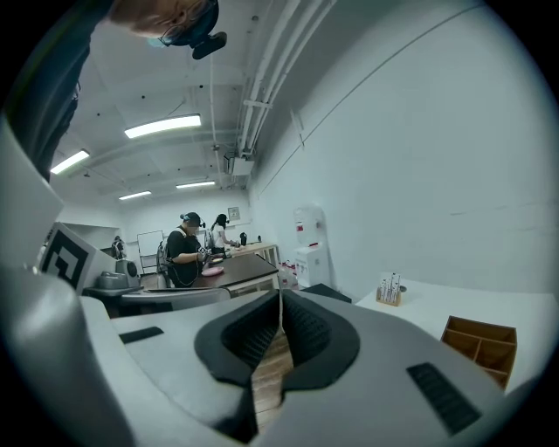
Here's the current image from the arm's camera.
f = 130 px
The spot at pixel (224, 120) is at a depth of 91in.
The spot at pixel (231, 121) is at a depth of 94in.
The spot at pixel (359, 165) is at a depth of 35in.
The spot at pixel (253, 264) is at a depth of 59in.
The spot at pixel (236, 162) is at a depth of 119in.
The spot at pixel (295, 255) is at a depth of 60in.
